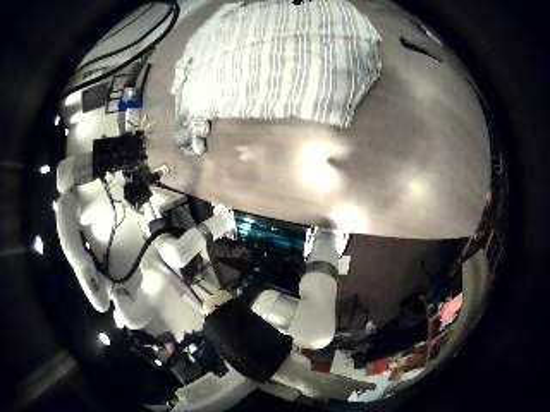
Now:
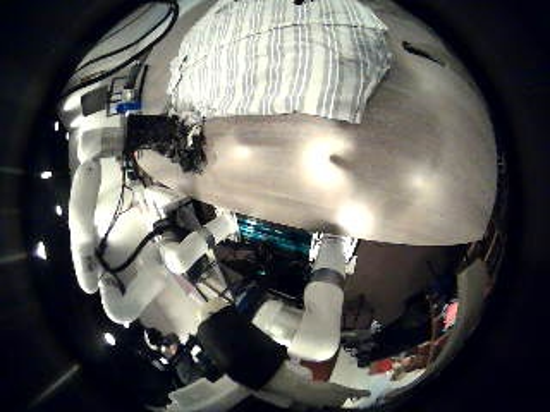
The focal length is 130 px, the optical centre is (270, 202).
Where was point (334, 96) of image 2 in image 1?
[327, 104]
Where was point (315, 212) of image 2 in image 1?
[310, 207]
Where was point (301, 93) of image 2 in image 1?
[298, 100]
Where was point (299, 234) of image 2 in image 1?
[295, 231]
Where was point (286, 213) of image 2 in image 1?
[282, 209]
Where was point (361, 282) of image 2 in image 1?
[355, 282]
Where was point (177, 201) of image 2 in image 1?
[174, 201]
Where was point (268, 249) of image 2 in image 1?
[264, 246]
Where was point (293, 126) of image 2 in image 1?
[290, 129]
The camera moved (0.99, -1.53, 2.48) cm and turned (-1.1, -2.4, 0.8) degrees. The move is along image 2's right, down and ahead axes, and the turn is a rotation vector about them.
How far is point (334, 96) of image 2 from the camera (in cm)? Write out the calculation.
Match in image 1: (327, 104)
Lens distortion: too large to triangulate
Depth by eye ≈ 16.4 cm
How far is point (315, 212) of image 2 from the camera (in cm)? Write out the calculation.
Match in image 1: (310, 207)
Lens distortion: small
With the camera's turn undone = (310, 207) rotated by (1.1, 2.4, -0.8) degrees = (316, 204)
Parallax in y = 204 - 212 = -8 px, too small to triangulate
Depth by eye ≈ 28.6 cm
